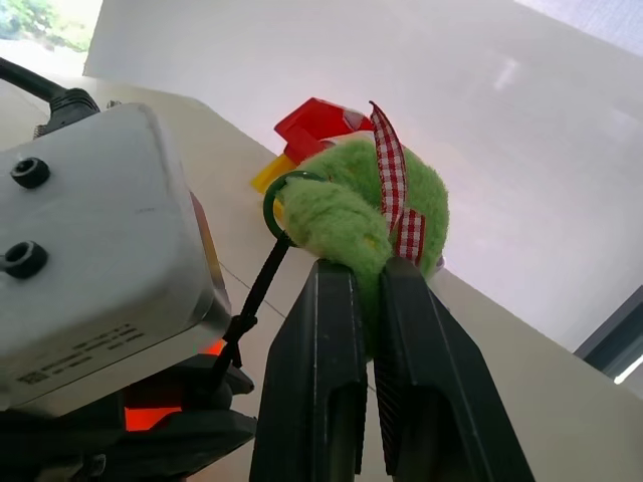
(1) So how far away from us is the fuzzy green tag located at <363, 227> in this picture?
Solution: 8.5 centimeters.
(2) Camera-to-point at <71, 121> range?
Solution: 9.9 centimeters.
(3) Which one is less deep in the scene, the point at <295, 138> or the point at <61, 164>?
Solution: The point at <61, 164>.
